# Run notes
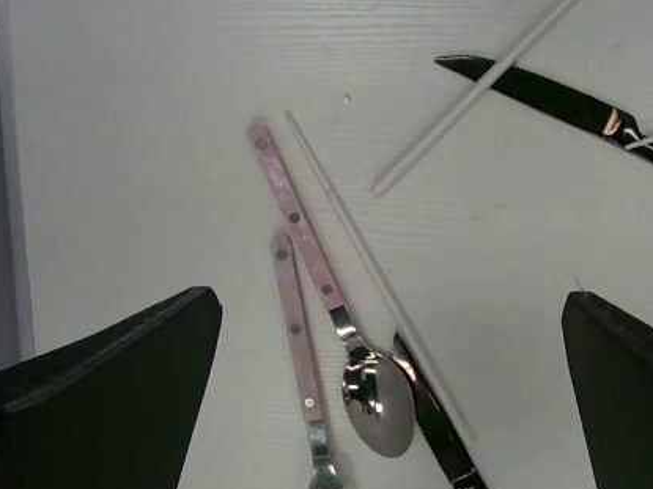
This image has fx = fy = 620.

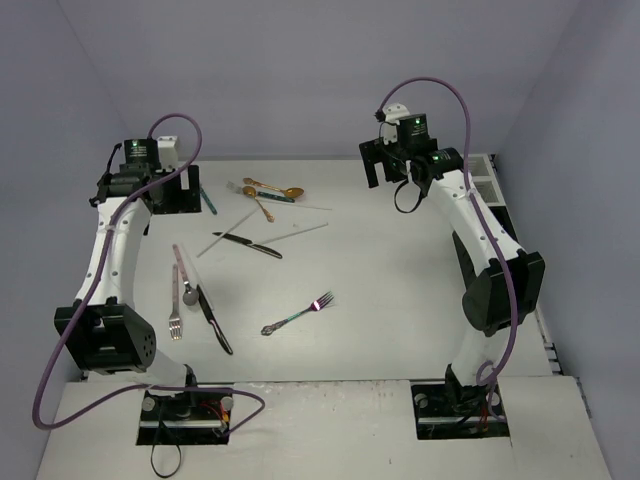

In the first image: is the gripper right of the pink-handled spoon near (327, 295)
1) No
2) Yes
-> 2)
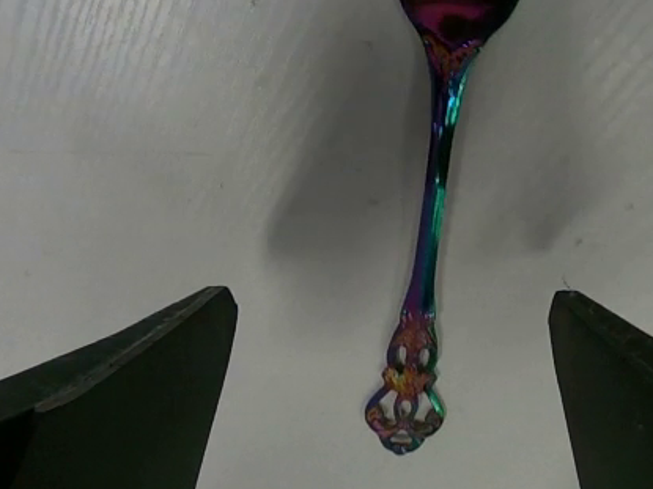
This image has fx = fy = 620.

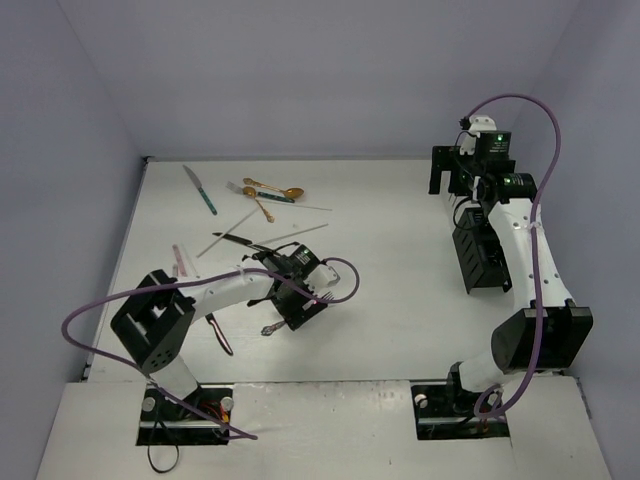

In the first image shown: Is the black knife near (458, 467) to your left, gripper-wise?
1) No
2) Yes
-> 1)
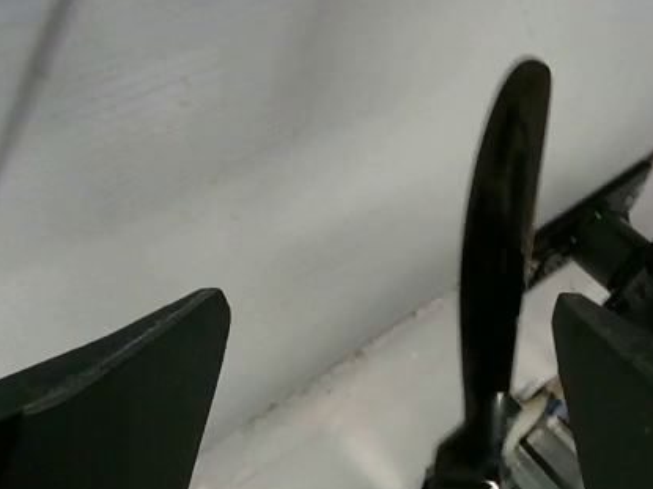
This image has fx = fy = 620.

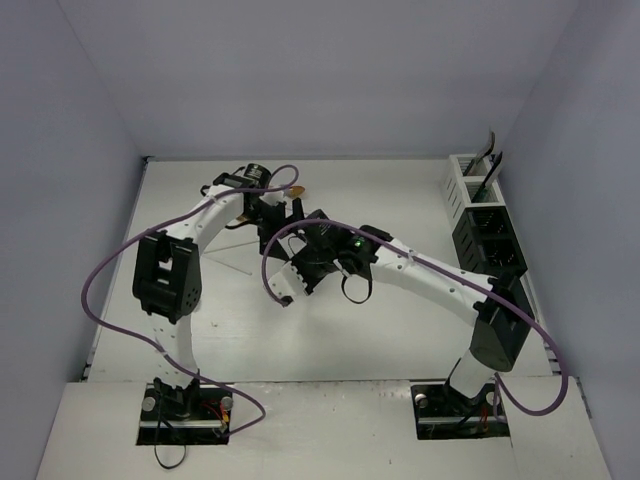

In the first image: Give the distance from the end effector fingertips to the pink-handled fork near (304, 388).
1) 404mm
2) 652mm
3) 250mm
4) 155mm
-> 3)
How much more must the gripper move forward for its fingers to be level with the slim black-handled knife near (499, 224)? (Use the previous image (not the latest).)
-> 23mm.
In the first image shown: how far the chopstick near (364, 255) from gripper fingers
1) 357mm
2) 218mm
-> 2)
